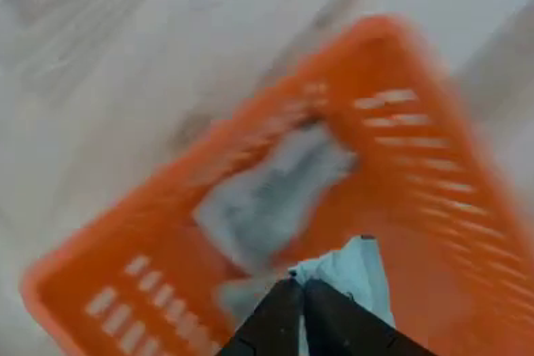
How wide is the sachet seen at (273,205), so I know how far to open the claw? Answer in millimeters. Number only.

27

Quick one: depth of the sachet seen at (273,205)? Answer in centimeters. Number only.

15.5

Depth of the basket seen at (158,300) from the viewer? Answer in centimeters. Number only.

15.4

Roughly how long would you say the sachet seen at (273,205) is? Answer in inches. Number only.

2.2

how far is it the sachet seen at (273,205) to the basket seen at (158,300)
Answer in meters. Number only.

0.052

